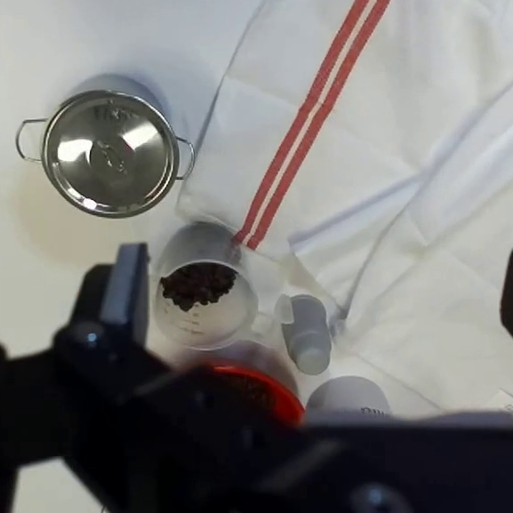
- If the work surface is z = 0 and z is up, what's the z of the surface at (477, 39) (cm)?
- 0.0 centimetres
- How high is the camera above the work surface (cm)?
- 52.9 centimetres
